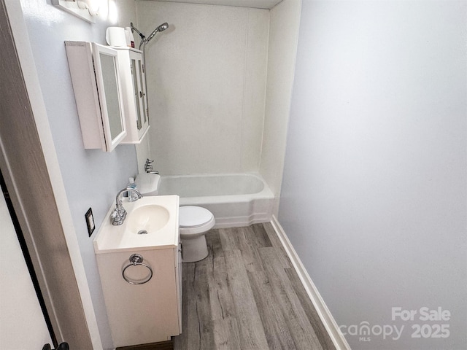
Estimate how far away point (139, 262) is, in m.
1.33
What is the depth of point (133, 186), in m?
1.77
